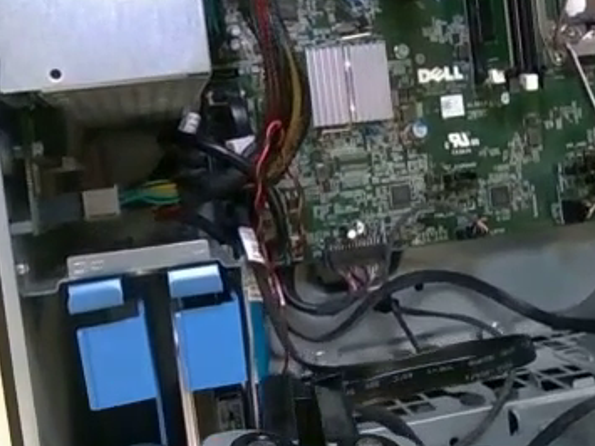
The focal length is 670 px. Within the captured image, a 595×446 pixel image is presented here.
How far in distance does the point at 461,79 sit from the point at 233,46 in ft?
0.42

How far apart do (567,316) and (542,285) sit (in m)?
0.04

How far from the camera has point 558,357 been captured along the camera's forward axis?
1.136ft

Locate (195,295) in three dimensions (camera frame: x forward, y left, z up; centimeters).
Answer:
(21.3, 3.3, -2.3)

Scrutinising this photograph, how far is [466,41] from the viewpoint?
371mm

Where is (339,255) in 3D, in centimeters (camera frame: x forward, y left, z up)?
(35.7, -2.2, -1.7)

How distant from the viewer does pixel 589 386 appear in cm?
31.1

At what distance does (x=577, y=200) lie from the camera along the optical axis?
0.38 meters

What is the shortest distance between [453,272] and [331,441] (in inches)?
11.18

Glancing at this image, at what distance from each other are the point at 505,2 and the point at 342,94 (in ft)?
0.31

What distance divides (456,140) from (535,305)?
0.367ft

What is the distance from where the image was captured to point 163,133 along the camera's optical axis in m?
0.33

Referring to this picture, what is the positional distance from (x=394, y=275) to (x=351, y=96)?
0.334ft

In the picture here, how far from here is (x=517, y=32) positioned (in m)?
0.37

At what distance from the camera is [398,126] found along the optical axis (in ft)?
1.20

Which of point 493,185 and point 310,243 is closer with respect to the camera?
point 310,243

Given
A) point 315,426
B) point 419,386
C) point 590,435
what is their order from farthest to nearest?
point 419,386, point 590,435, point 315,426

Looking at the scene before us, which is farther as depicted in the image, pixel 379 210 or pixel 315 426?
pixel 379 210

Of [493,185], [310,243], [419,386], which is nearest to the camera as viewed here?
[419,386]

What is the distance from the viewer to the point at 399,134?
0.36 metres

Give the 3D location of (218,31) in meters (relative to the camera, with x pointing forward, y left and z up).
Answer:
(0.326, 0.039, 0.096)

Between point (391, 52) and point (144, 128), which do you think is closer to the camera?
point (144, 128)

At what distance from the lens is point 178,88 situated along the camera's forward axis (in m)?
0.22
